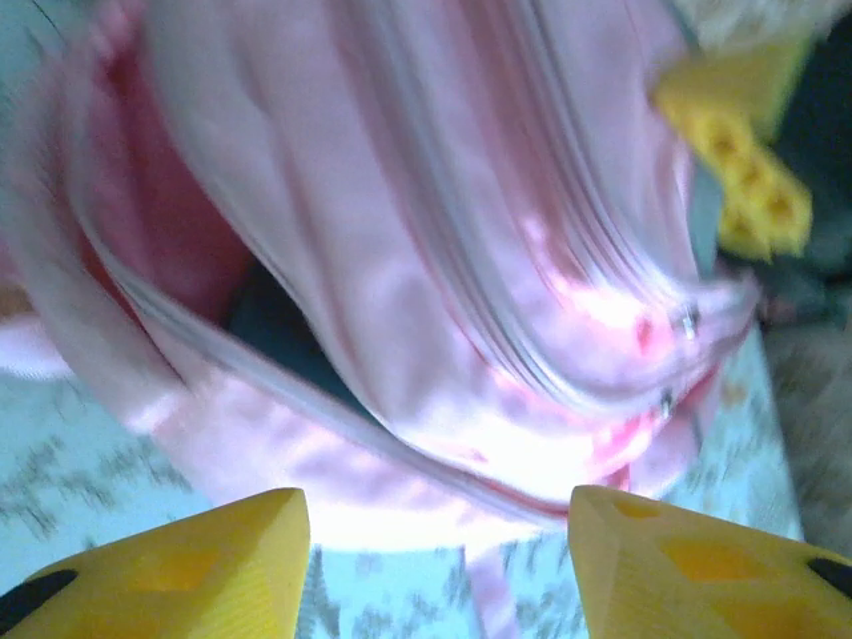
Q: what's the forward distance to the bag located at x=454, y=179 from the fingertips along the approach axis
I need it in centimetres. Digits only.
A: 8.2
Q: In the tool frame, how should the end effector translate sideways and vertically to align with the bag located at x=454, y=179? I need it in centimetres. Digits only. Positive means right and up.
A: [0.5, 4.3]
